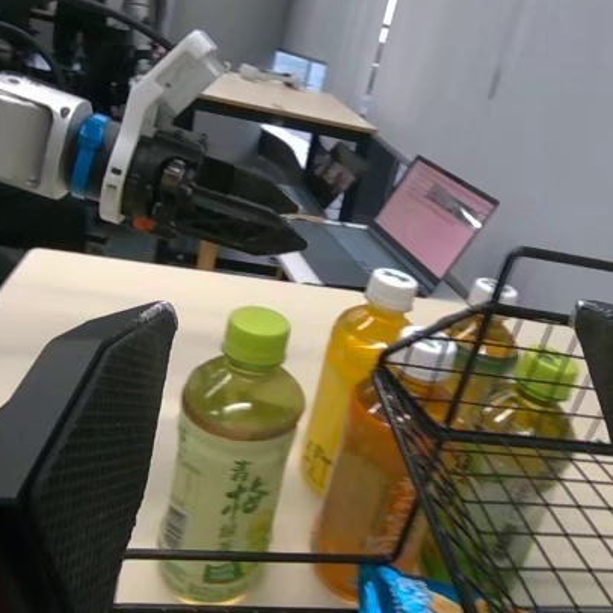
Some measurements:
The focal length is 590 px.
If the bottle at (366, 329) and the laptop at (432, 216) were towed in a line straight toward the camera, would the laptop at (432, 216) be in front?

No.

Which side should I shove the laptop at (432, 216) from, right or left, so it slides out of the frame across the more distant side edge?

Right.

If you walked around to the far side and faced the camera, would the laptop at (432, 216) be on your right or left relative to the green cap at (258, 331)?

Left.

Would shifting the green cap at (258, 331) to the left, in the camera's view, reduce its clearance from the bottle at (366, 329)?

No.

